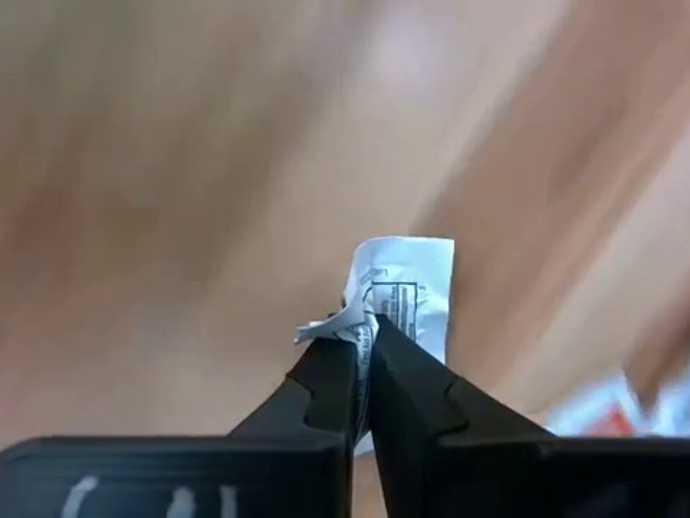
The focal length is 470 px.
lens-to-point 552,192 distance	10 cm
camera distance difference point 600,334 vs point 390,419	4 cm
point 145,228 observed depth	9 cm
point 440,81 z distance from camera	9 cm
